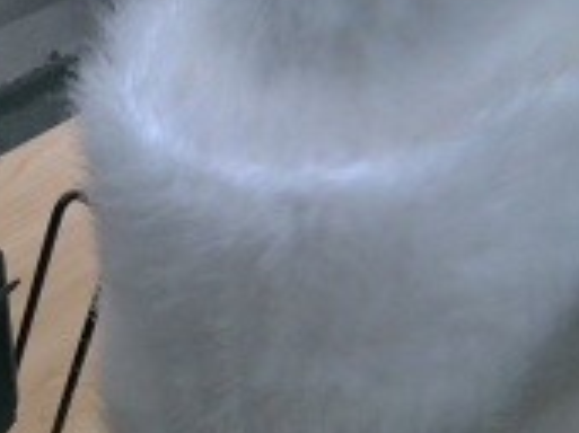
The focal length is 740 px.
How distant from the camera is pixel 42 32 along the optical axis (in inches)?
63.29

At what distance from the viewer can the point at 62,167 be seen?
18.92 inches

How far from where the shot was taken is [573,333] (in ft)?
0.30

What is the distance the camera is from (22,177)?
47.1 cm

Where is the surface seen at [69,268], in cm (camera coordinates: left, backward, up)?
(12.9, -42.1, -3.1)

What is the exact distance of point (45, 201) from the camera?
1.502 feet

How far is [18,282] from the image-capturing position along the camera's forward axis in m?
0.41

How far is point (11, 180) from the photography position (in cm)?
46.9

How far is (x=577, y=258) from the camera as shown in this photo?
8.8 centimetres

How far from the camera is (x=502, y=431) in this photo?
4.14 inches
